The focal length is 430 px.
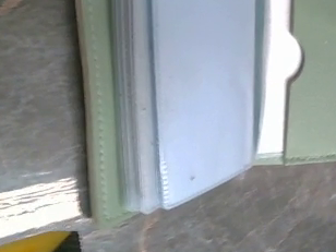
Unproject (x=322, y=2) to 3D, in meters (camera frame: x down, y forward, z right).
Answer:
(-0.055, 0.183, 0.069)

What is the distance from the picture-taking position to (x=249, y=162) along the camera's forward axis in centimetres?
19.1

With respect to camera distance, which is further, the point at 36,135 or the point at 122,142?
the point at 122,142

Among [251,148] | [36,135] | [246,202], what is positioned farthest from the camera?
[246,202]

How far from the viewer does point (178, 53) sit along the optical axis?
0.152 m

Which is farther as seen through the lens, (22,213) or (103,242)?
(103,242)

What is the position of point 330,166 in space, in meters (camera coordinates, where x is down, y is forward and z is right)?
(0.025, 0.264, 0.102)

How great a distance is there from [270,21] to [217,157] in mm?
65

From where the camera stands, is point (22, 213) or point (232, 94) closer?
point (22, 213)

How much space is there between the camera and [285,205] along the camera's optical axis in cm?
24.2

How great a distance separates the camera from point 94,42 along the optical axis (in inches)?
5.75

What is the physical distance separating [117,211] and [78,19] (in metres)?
0.074

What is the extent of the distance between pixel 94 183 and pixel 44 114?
33mm

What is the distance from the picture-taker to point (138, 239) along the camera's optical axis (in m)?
0.180

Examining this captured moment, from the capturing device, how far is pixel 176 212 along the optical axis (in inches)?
7.46

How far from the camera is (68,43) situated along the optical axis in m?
0.141

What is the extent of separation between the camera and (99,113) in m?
0.154

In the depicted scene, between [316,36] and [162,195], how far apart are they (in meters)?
0.099

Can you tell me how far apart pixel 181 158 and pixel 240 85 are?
40mm

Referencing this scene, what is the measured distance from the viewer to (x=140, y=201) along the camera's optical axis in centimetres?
16.6

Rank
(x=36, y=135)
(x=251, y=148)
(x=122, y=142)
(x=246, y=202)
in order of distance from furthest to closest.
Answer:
(x=246, y=202) → (x=251, y=148) → (x=122, y=142) → (x=36, y=135)

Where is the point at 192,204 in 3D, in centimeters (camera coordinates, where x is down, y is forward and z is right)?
(3.5, 19.5, 1.1)
